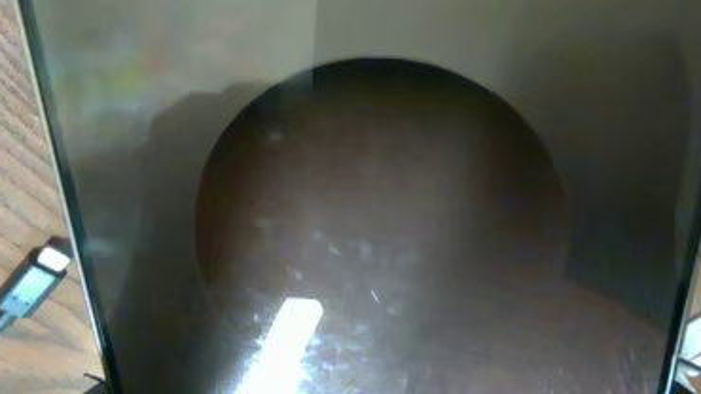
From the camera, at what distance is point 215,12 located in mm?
71

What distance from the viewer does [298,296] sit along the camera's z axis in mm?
84

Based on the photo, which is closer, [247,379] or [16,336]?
[247,379]

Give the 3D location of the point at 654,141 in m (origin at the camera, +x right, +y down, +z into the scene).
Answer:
(0.037, -0.007, 0.073)

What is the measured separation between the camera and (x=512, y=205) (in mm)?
77

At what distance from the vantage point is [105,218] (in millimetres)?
81

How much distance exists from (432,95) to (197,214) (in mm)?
34

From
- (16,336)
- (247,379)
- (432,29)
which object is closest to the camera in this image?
(432,29)

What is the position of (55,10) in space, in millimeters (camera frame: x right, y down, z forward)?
(-34, -21, 72)

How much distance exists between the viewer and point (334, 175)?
77mm

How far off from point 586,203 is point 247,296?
0.047 m

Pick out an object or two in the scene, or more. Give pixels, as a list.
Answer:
- flat dark glass-faced phone [391,245]
- thin black charger cable [33,285]

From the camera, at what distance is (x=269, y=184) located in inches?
3.09

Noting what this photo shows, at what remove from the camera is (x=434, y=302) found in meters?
0.083

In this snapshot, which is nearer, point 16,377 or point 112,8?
point 112,8

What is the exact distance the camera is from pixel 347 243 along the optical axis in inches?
3.18

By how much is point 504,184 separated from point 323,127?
24 millimetres

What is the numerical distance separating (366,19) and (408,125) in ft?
0.043
